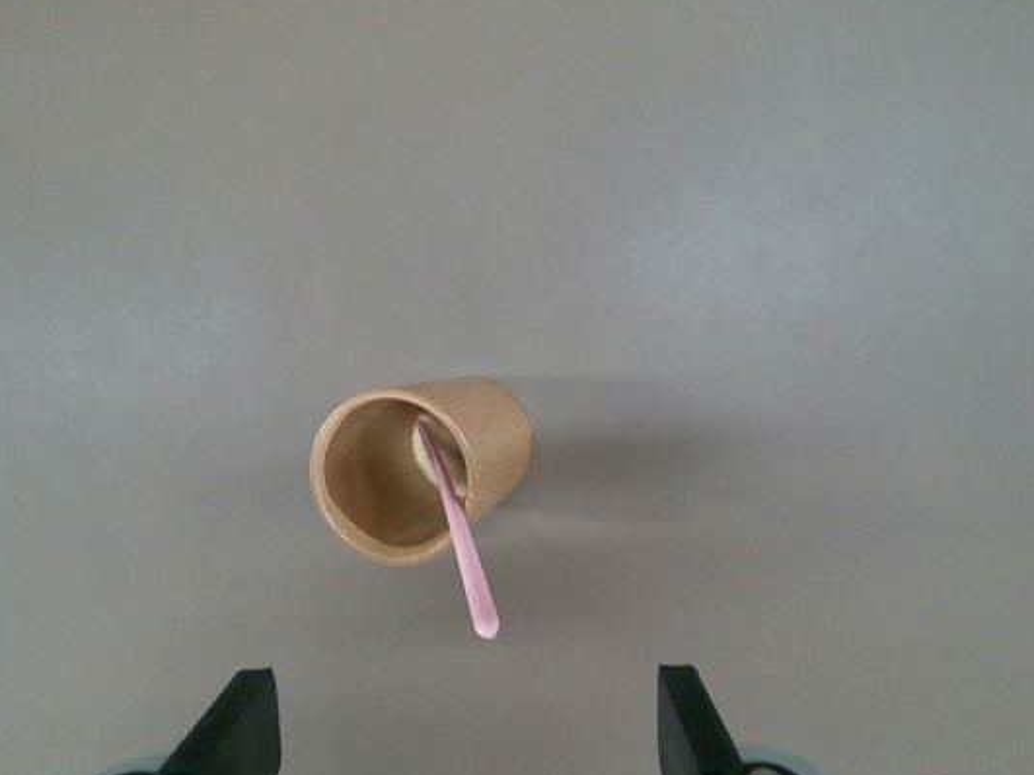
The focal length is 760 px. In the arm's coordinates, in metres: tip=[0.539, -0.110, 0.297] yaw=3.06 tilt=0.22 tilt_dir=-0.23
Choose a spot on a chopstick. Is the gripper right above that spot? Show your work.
Chopstick: at (460, 552)
Where the gripper would land: (602, 473)
Offset right in the picture ≈ -0.044 m
Offset up in the picture ≈ -0.010 m
Picture right, in the arm's axes = (cos(yaw), sin(yaw)) = (cos(3.06), sin(3.06)) = (-0.997, 0.082)
Picture up, in the arm's axes = (-sin(yaw), cos(yaw)) = (-0.082, -0.997)
Move = offset right × picture right + offset up × picture up = -0.044 × (-0.997, 0.082) + (-0.010) × (-0.082, -0.997) = (0.045, 0.006) m
Goal = tip + move = (0.539, -0.110) + (0.045, 0.006) = (0.584, -0.104) m
Length of the move = √(0.045² + 0.006²) = 0.045 m
Lined up (within 0.02 m)? 0.045 ≥ 0.02, so no
